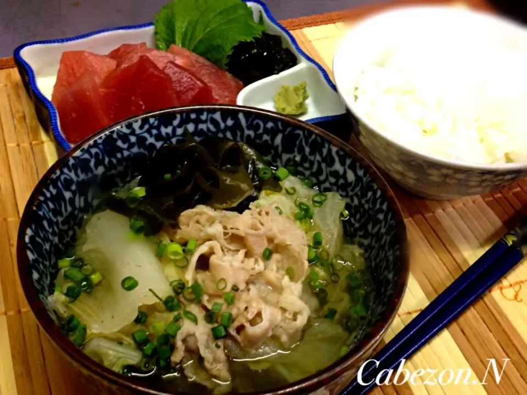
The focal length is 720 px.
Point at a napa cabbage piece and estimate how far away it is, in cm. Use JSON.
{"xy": [113, 269], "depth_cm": 27.9}
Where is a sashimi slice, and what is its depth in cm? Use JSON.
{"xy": [138, 89], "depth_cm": 35.6}
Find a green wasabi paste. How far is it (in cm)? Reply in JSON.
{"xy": [292, 99], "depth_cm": 39.0}
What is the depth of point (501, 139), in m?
0.340
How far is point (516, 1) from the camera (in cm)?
38.9
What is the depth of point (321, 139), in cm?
30.1
